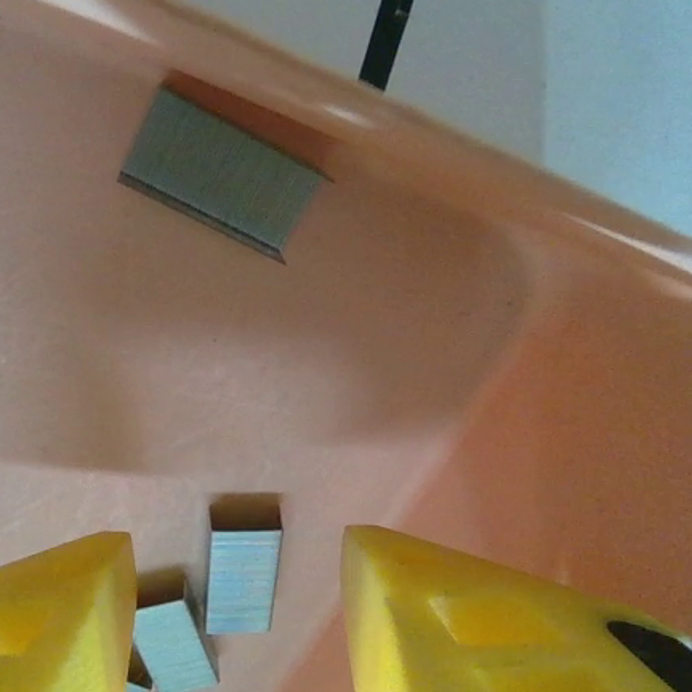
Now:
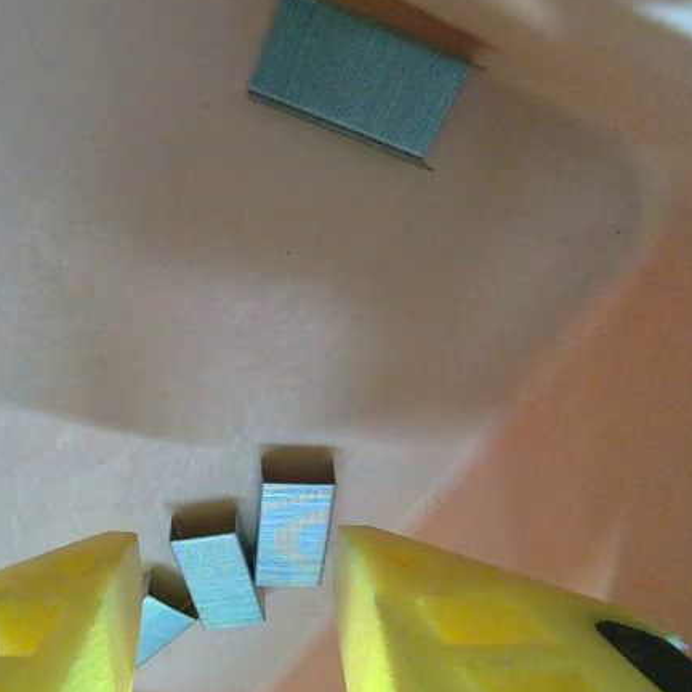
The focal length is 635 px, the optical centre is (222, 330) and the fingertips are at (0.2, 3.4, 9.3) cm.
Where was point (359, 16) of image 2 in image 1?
[219, 121]
